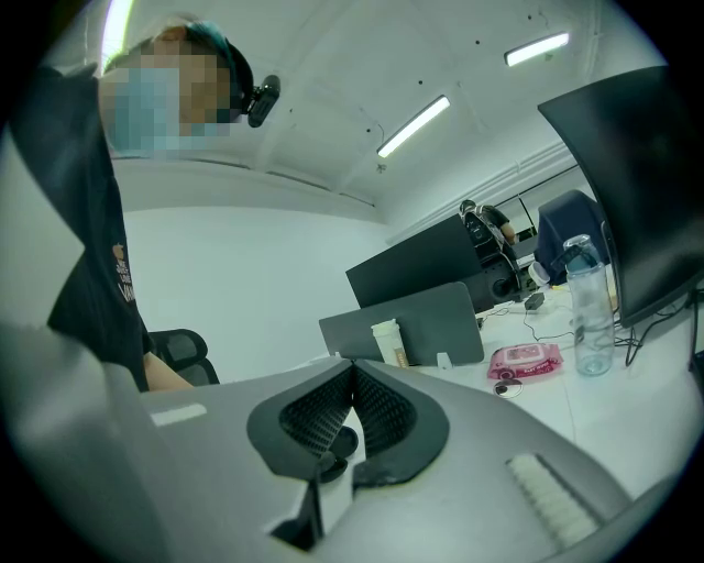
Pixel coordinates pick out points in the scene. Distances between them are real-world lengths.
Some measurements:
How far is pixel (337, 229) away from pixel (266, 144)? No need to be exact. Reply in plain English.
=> Somewhere around 1.7 meters.
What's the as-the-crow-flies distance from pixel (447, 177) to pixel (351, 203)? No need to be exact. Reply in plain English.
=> Approximately 1.9 meters.
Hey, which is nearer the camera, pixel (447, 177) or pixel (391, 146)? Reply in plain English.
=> Pixel (391, 146), I think.
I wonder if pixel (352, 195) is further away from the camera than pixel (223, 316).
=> yes
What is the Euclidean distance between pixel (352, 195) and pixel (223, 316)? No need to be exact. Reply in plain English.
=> Somewhere around 3.3 meters.
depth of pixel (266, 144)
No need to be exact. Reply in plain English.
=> About 1.7 meters from the camera.
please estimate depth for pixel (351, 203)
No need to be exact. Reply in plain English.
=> Somewhere near 3.3 meters.
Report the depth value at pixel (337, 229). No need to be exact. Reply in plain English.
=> Pixel (337, 229) sits about 2.7 meters away.
